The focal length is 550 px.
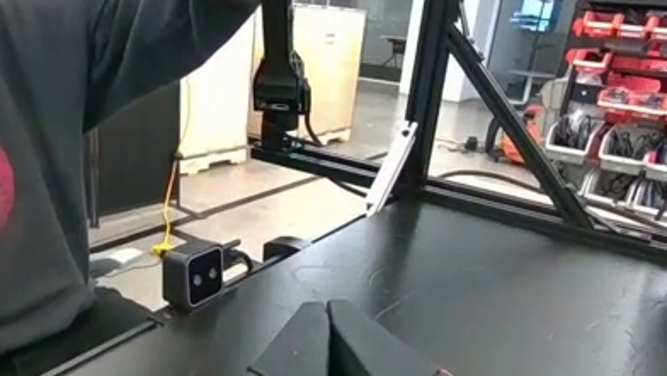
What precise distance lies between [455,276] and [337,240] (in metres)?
0.13

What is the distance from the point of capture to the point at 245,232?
2.67 metres

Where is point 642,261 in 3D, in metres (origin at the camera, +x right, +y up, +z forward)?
(0.351, -0.086, 0.666)

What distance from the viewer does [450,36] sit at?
74.6 centimetres

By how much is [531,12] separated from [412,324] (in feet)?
14.94

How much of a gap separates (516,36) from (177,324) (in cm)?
464.9

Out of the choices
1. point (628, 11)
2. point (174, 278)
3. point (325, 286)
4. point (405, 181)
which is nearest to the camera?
point (174, 278)

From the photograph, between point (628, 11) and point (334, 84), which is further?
point (334, 84)

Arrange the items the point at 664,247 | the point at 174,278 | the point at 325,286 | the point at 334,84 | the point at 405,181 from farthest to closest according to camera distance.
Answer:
the point at 334,84, the point at 405,181, the point at 664,247, the point at 325,286, the point at 174,278

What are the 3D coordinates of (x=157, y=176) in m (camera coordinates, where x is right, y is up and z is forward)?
(-0.887, 0.060, 2.690)

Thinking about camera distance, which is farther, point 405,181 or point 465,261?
point 405,181

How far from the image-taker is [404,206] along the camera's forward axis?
76.1cm

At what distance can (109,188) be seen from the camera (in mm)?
2487

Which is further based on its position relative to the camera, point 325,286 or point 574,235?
point 574,235

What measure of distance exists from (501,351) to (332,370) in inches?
15.56

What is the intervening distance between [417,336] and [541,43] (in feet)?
14.87

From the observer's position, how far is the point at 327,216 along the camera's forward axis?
3.02m

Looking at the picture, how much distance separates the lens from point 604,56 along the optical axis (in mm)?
2452

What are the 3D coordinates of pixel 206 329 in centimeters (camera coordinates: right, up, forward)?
(-10.0, -11.1, 41.6)

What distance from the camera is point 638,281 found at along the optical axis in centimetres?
61.0

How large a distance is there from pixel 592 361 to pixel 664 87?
2.32 meters

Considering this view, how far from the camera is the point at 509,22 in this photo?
15.128ft

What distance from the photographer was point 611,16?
7.812 ft
